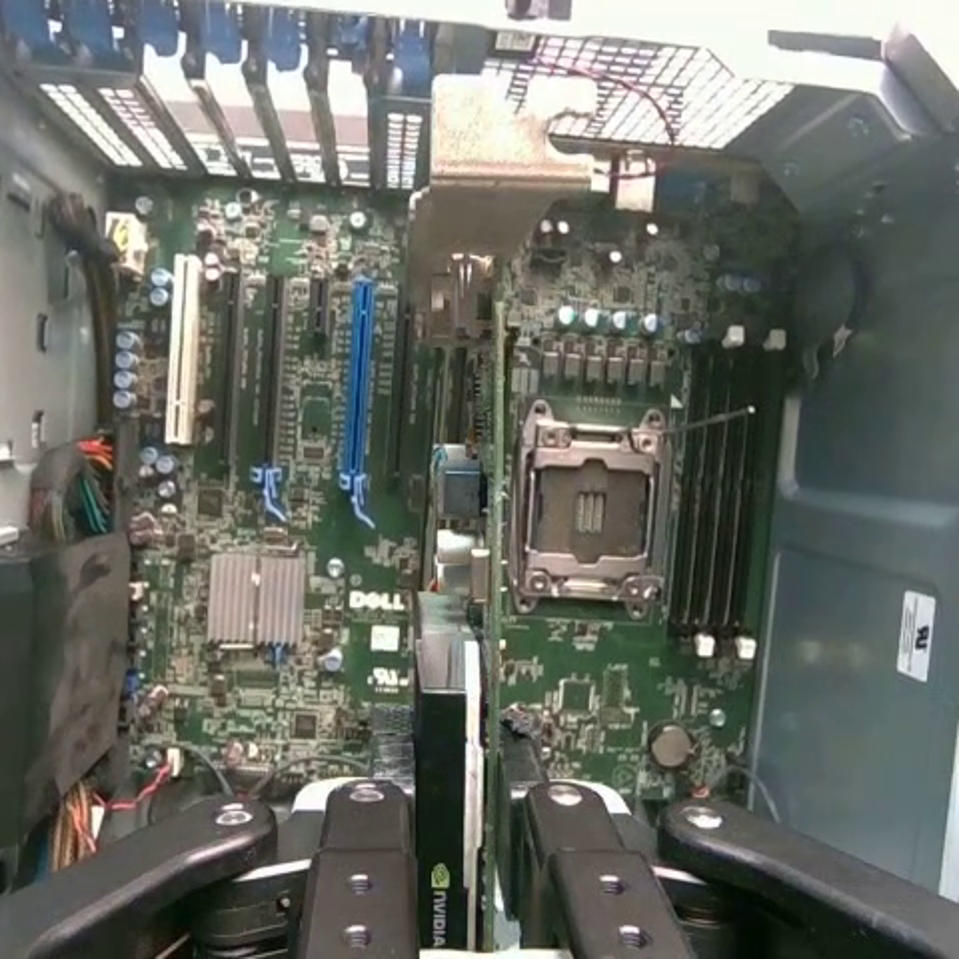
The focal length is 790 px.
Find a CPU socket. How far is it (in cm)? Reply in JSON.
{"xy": [590, 520], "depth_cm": 38.2}
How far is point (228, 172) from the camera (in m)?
0.36
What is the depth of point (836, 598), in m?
0.33
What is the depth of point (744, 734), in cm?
39.4
